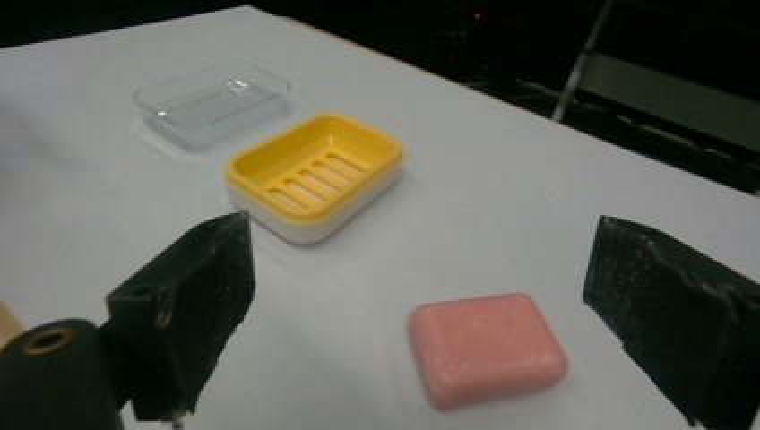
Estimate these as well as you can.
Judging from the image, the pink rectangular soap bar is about 8 centimeters long.
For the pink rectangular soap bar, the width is 5 centimeters.
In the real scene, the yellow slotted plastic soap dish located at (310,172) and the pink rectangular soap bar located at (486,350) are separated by 20 centimeters, point to point.
